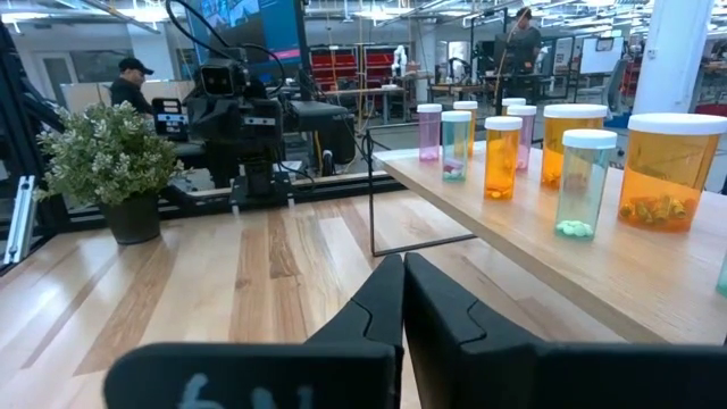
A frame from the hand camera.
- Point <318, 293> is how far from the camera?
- 44.2 cm.
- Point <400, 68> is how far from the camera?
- 372.8 cm.
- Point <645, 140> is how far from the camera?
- 22.3 cm.
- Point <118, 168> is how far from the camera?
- 51.0 cm.
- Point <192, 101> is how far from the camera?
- 53.3 cm.
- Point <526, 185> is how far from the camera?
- 32.6 cm.
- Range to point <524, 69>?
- 368.3 cm.
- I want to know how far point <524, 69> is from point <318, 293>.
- 391.7 cm.
